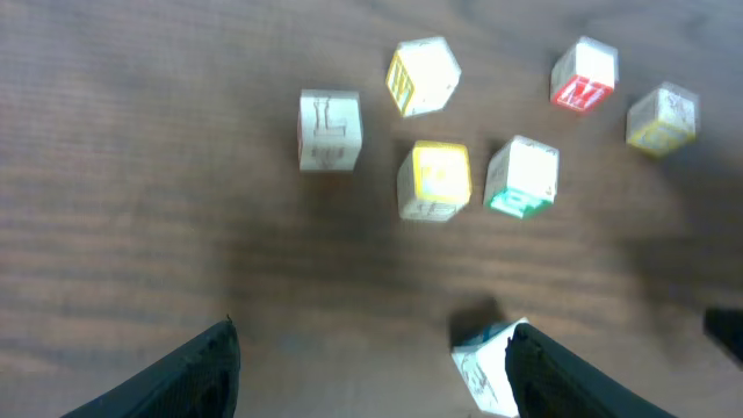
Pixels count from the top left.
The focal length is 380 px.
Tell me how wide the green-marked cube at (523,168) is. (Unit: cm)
4.3 cm
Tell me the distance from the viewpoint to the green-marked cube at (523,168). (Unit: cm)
21.6 cm
